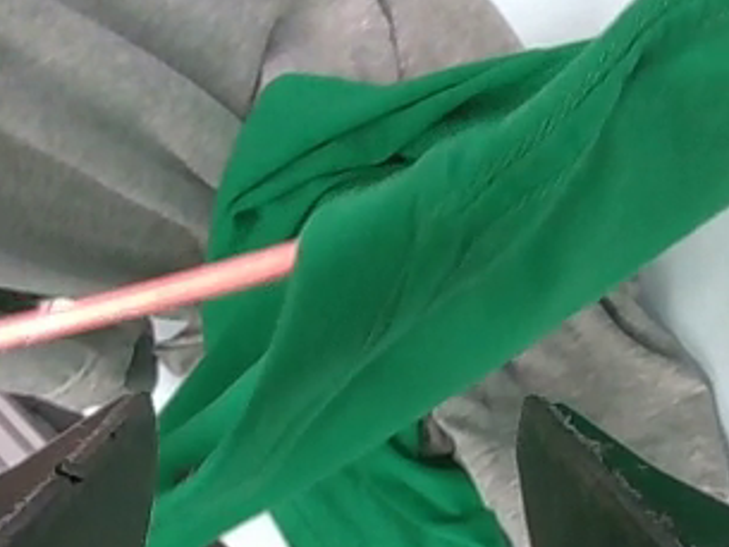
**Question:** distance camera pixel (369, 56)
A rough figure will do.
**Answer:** Approximately 54 cm

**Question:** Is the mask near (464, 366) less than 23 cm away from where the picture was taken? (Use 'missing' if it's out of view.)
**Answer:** missing

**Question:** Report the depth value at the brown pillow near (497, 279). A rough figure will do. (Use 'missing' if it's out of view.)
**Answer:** missing

